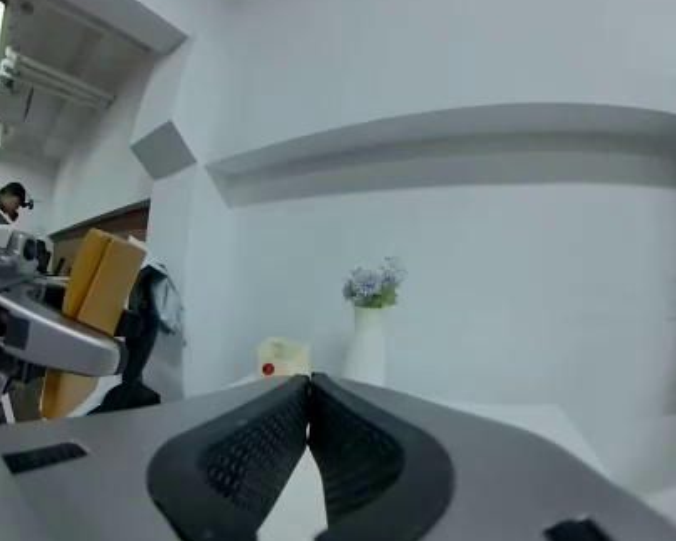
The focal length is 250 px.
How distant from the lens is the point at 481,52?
0.508 metres

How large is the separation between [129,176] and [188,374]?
1.366 m

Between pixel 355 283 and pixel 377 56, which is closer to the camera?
pixel 355 283

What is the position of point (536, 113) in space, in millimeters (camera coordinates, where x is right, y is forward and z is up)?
(531, 502, 399)

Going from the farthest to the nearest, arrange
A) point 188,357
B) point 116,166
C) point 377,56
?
point 116,166, point 188,357, point 377,56

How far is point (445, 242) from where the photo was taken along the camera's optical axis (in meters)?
0.707

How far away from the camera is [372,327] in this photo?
55.8 cm

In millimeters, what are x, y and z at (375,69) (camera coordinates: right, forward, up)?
(124, 627, 599)

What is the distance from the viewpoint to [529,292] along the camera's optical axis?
61.4 cm

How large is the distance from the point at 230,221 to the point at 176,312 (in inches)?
18.76

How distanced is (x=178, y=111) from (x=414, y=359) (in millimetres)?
1219

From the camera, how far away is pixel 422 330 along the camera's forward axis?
0.724 meters

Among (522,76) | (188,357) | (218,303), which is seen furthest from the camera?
(218,303)

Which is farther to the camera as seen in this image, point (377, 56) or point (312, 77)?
point (312, 77)

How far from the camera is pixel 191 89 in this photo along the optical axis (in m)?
0.790

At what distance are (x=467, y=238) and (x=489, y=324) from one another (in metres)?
0.247

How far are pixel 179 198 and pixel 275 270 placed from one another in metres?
0.519

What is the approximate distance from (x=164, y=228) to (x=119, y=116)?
5.771ft

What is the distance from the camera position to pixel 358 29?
647 mm

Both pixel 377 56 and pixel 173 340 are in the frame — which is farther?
pixel 173 340

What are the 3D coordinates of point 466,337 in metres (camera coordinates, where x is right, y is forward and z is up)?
(0.363, 0.677, -0.192)

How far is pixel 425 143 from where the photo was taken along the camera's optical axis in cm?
72.9

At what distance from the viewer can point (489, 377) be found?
64.4 cm
